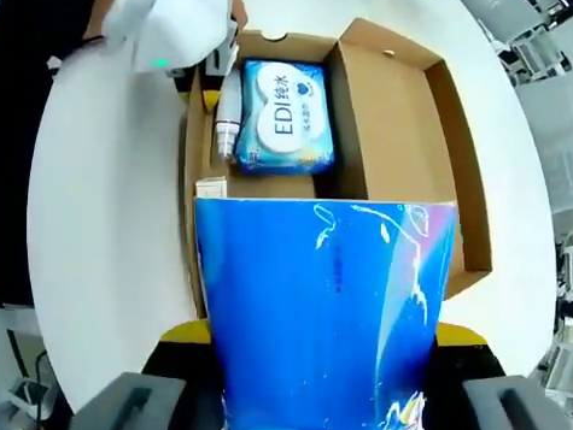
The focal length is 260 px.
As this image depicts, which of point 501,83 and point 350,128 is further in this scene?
point 501,83

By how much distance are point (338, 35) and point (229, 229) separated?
44.1 cm

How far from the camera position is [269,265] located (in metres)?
0.073

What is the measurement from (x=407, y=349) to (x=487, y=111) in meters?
0.638

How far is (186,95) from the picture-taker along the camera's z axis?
253 mm

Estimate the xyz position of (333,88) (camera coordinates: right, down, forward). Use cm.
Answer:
(5.1, -14.4, 26.1)

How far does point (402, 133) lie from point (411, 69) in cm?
12.2

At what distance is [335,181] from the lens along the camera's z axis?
274 mm

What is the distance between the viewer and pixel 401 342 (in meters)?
0.071

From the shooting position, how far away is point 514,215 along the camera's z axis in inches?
15.74

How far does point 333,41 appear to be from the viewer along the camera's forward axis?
242mm

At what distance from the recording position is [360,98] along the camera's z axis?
0.777ft

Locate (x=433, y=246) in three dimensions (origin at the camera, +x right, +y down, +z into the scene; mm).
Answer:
(46, 10, 70)

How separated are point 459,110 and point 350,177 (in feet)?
0.606

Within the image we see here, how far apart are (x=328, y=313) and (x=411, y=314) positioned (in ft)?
0.092

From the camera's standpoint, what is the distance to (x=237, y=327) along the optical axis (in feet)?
0.246

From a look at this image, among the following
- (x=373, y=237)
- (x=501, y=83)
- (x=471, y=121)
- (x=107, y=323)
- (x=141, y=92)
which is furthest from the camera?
(x=501, y=83)

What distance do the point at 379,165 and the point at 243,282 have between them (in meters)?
0.199

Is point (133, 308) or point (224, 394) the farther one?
point (133, 308)

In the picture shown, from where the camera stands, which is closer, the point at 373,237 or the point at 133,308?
the point at 373,237

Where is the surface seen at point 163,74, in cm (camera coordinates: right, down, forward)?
(-18.1, -19.8, 29.3)

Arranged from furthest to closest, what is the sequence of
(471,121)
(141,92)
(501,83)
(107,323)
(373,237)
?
(501,83), (471,121), (141,92), (107,323), (373,237)

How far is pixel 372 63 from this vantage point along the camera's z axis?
25.3 centimetres
